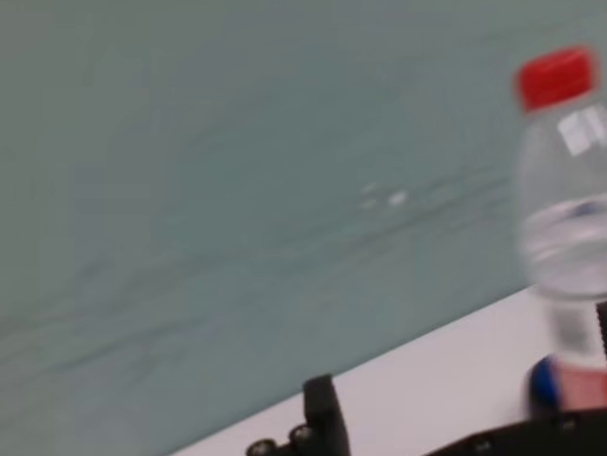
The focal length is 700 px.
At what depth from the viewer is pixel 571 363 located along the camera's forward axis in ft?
1.083

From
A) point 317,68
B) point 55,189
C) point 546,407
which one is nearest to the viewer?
point 546,407

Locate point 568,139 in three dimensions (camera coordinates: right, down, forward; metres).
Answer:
(0.114, -0.038, 0.306)

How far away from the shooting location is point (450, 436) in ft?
1.551

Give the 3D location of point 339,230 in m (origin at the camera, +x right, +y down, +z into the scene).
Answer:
(0.031, 0.002, 0.593)

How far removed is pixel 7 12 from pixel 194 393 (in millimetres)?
318

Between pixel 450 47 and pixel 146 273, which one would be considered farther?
pixel 450 47

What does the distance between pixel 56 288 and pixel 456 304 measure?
340 millimetres

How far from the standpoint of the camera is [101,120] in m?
0.525

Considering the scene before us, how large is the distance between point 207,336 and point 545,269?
0.324 meters

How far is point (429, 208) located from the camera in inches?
24.17

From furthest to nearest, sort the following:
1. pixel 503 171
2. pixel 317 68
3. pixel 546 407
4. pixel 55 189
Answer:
pixel 503 171, pixel 317 68, pixel 55 189, pixel 546 407

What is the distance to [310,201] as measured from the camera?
582 millimetres

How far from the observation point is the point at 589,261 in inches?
12.03

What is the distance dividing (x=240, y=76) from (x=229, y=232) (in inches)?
4.80

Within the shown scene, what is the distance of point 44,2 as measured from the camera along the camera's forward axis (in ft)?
1.648

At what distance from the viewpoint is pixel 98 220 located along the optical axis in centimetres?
53.5

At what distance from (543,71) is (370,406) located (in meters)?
0.320

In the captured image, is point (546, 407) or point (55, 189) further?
point (55, 189)

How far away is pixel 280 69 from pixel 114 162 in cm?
14.6

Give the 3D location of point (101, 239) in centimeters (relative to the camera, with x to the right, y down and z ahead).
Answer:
(-15.3, 0.8, 53.8)

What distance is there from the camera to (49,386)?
0.545 metres

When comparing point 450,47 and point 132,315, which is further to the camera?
point 450,47
